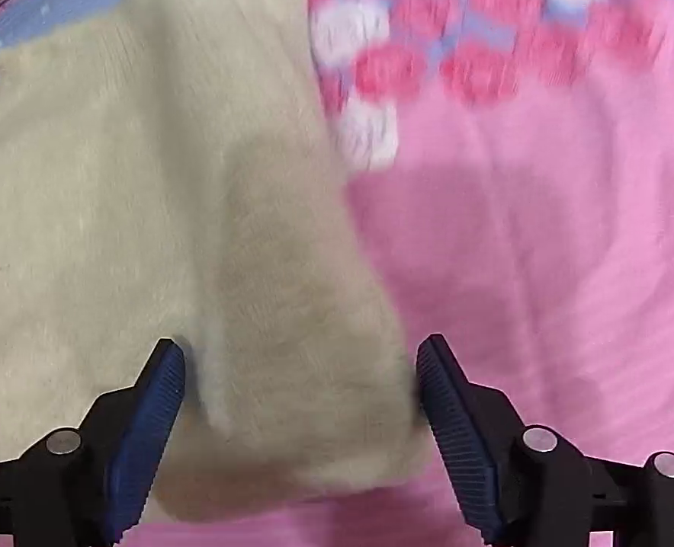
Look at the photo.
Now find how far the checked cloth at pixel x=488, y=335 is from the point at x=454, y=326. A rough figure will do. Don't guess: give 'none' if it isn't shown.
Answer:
none
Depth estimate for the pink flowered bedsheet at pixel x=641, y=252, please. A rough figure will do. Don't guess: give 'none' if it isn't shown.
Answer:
13 cm
